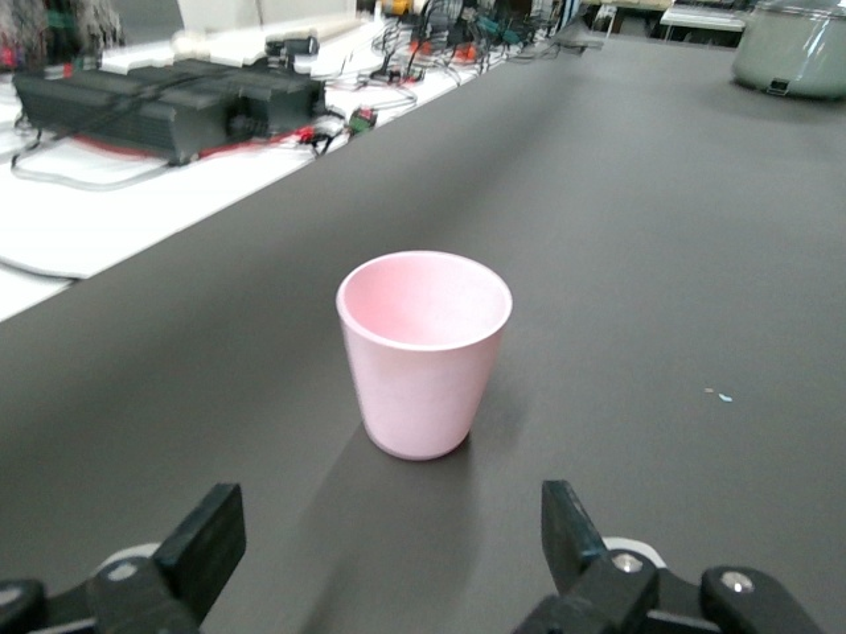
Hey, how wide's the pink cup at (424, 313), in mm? That'd be about 67 millimeters.
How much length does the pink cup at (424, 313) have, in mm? I make the pink cup at (424, 313) about 100 millimeters.
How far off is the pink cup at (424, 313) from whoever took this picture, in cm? Close to 26.5 centimeters.
